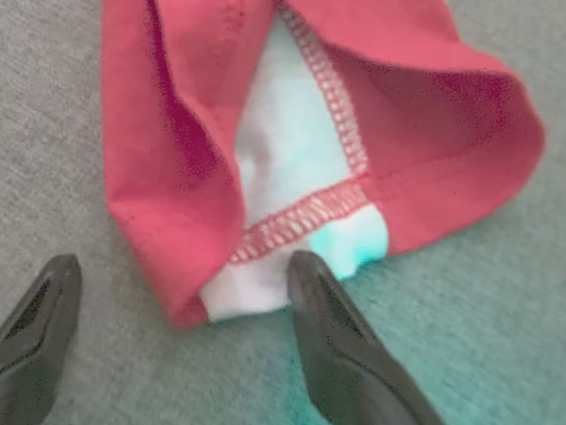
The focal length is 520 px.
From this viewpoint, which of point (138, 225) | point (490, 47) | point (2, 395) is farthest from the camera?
point (490, 47)

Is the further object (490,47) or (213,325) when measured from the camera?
(490,47)

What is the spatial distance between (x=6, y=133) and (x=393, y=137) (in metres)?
0.085

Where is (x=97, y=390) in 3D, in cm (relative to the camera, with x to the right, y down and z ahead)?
(-3.3, 3.2, 8.8)

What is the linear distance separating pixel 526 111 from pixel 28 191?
10.8 centimetres

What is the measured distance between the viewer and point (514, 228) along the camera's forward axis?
12.9 centimetres

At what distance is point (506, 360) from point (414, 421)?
48 millimetres

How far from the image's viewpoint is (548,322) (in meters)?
0.120

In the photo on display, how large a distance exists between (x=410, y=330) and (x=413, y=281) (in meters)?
0.011

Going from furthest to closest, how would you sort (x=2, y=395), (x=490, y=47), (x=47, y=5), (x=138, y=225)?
(x=490, y=47), (x=47, y=5), (x=138, y=225), (x=2, y=395)

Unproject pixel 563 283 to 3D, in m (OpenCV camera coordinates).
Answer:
(0.060, 0.016, 0.126)

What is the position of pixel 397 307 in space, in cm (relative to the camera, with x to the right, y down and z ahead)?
(2.3, 1.9, 11.1)

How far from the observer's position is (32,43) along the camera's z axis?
0.379ft

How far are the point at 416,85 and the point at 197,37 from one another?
51 millimetres

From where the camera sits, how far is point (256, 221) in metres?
0.106

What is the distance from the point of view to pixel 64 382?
3.42 inches

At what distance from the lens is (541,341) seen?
118mm

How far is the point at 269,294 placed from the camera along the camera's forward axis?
103mm

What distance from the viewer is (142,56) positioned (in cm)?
9.8

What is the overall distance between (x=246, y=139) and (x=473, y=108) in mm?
52

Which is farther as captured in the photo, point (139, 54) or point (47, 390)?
point (139, 54)

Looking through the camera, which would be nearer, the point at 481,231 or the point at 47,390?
the point at 47,390

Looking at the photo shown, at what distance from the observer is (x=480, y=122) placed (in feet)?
0.414
